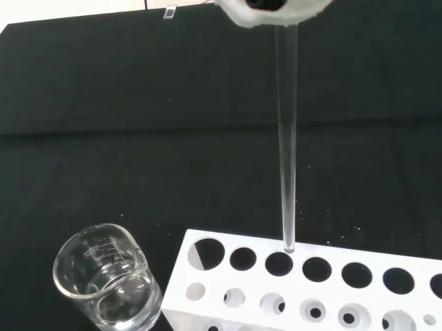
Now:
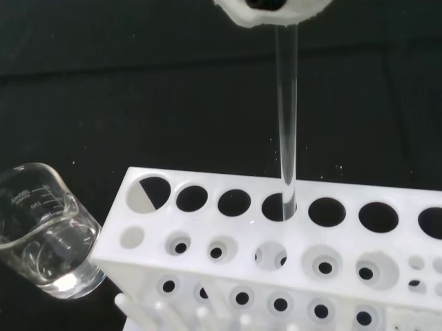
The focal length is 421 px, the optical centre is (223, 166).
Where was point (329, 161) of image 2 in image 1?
[348, 223]
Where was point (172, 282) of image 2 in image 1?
[216, 327]
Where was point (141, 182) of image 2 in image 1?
[197, 242]
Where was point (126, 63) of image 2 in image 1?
[164, 126]
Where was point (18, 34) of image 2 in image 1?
[64, 94]
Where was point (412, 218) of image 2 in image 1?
[425, 282]
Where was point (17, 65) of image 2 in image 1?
[65, 124]
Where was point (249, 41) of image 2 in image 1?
[273, 110]
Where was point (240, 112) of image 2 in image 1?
[268, 175]
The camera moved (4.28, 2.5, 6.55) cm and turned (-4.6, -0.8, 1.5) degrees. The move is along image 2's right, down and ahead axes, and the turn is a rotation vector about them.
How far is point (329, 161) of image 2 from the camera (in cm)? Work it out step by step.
Match in image 1: (348, 223)
Lens distortion: small
Without the rotation = (348, 223) rotated by (4.6, 0.8, -1.5) degrees = (354, 186)
Parallax in x = 354 - 329 = 25 px
Pixels from centre = 354 - 223 = 131 px
Depth = (focal length * move right - pixels from centre * move ahead) / parallax = (421 * 4.28 - 131 * 6.55) / 25 = (1801.88 - 858.05) / 25 = 943.83 / 25 = 37.8 cm
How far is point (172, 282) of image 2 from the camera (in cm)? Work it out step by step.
Match in image 1: (216, 327)
Lens distortion: small
Without the rotation = (216, 327) rotated by (4.6, 0.8, -1.5) degrees = (226, 289)
Parallax in x = 226 - 172 = 54 px
Pixels from centre = 226 - 223 = 3 px
Depth = (focal length * move right - pixels from centre * move ahead) / parallax = (421 * 4.28 - 3 * 6.55) / 54 = (1801.88 - 19.65) / 54 = 1782.23 / 54 = 33.0 cm
